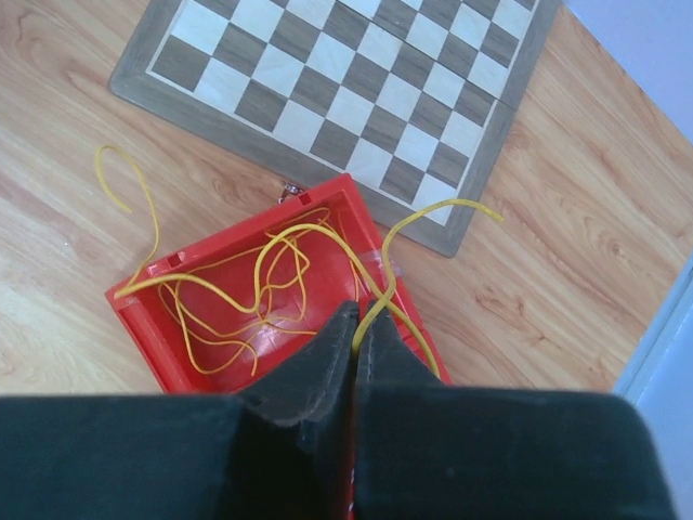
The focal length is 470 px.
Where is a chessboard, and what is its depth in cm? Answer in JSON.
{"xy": [368, 89], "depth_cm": 37.0}
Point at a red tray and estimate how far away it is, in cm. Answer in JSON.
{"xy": [155, 330], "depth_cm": 30.9}
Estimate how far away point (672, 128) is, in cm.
49.1
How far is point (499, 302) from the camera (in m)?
0.433
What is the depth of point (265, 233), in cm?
31.0
